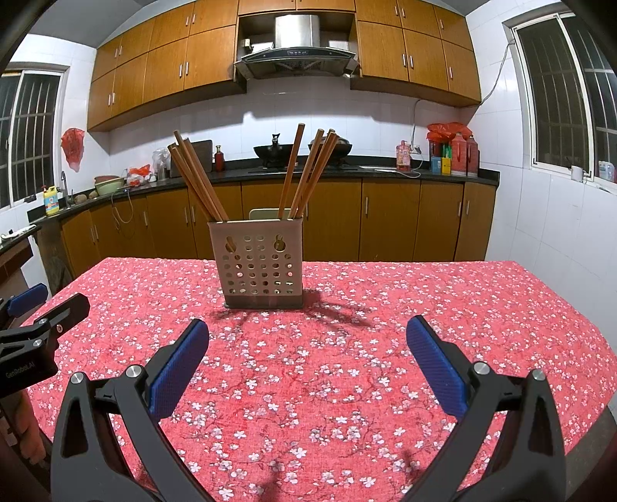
- Tell me which of the pale perforated utensil holder seen at <258, 255> and the red cloth seen at <316, 403> is more distant from the lens.
- the pale perforated utensil holder
- Would you mind estimating how wide the pale perforated utensil holder seen at <258, 255> is (centimeters)? A rough figure will do.
- 13 cm
- Estimate the distance between the camera and the wooden chopstick seen at <299, 190>. In centimeters, please. A rough figure will do.
- 29 cm
